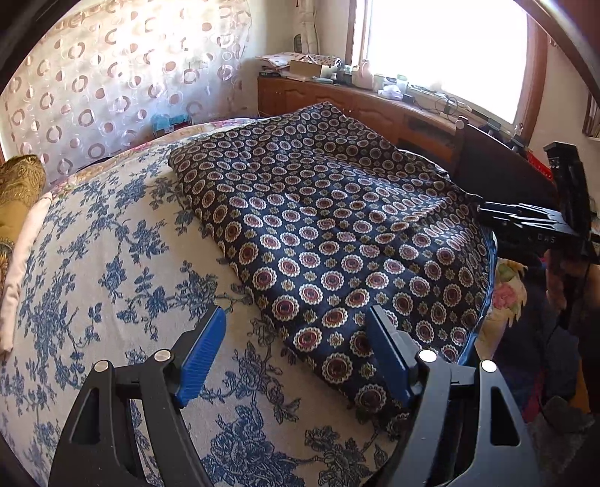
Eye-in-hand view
Between the bed @ (113,262) and the spot at (236,429), the object deeper in the scene is the bed @ (113,262).
Going straight from the spot at (236,429) to the bed @ (113,262) covers 0.17m.
A straight line from the spot at (301,290) to the navy medallion-print cloth @ (338,240) would be 0.06m long.
The actual distance between the spot at (357,439) and the spot at (443,137) is close to 1.26m.
The depth offset of the spot at (443,137) relative to the navy medallion-print cloth @ (338,240) is 0.70m.
From where the picture was taken, the spot at (301,290) is about 0.14m away.
Seen from the camera, the spot at (164,279) lies at a depth of 0.15m.
The distance between the camera and the spot at (178,362) comes out to 0.07m.
